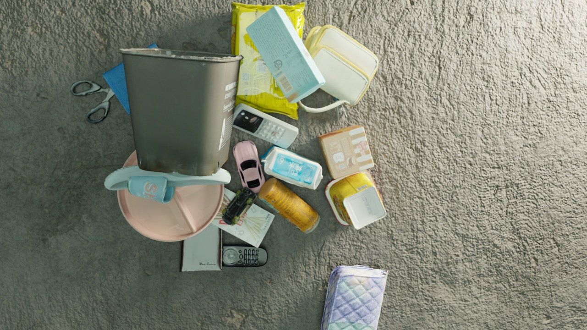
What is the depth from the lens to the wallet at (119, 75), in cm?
89.6
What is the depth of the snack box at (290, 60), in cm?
82.2
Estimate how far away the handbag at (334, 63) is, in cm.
88.7
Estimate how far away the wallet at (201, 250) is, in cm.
95.8
